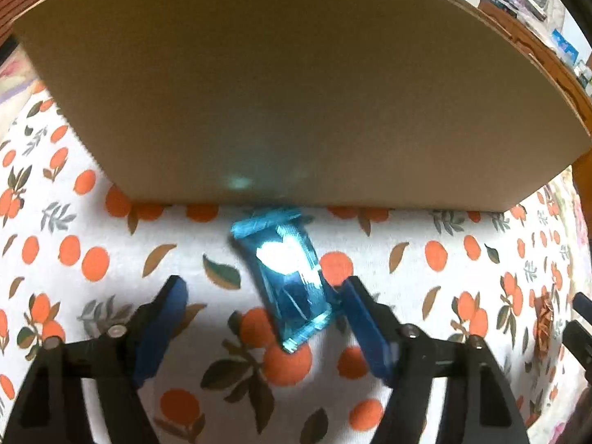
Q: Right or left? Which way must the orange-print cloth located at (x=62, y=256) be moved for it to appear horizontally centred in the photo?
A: Right
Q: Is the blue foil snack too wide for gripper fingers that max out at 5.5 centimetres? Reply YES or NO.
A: NO
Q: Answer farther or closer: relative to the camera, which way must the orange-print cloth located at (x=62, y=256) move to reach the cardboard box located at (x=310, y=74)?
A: Closer
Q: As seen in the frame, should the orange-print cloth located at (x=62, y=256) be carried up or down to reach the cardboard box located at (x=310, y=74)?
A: Up
